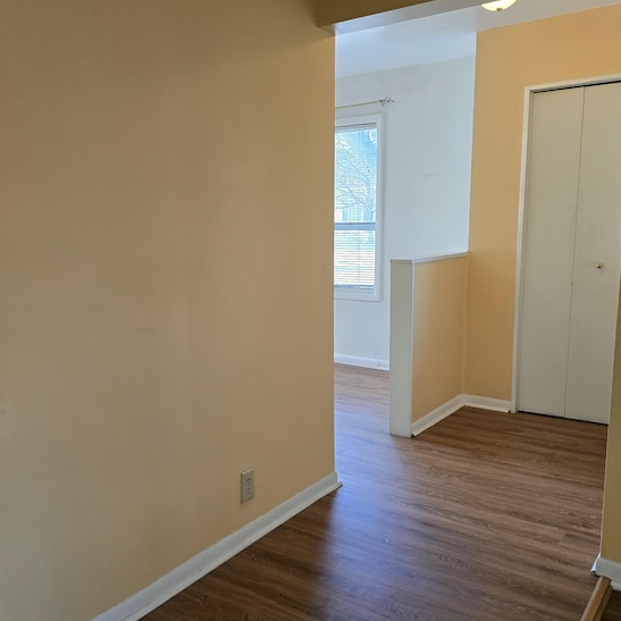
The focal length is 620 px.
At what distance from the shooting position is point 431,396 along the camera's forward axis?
159 inches

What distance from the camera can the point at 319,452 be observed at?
9.67 ft

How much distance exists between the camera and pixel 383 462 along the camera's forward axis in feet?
11.1

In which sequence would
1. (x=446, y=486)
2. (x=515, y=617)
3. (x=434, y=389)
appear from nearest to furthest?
(x=515, y=617)
(x=446, y=486)
(x=434, y=389)

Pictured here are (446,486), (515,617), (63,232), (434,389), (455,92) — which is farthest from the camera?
(455,92)

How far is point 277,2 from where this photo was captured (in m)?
2.44

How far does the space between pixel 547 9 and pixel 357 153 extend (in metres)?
2.10

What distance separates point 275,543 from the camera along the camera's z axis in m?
2.51

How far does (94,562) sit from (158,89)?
1.50 metres

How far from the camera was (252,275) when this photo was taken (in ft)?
7.99

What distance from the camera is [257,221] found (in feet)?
8.01

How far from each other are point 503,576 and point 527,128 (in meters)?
2.88

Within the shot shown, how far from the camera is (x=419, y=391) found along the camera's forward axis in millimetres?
3844

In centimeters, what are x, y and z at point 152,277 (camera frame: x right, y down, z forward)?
(-52, -11, 201)

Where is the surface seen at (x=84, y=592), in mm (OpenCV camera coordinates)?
(-695, 867, 1862)

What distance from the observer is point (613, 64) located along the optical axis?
373 cm

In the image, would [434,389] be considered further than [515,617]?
Yes

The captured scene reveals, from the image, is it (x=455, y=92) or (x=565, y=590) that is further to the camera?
(x=455, y=92)

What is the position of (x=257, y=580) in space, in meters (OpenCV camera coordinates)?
(-0.20, 0.99, 2.24)

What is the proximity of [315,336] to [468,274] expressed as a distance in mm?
1932

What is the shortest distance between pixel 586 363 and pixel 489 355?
2.02ft

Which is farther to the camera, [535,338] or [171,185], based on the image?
[535,338]

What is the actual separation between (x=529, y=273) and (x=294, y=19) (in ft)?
8.03
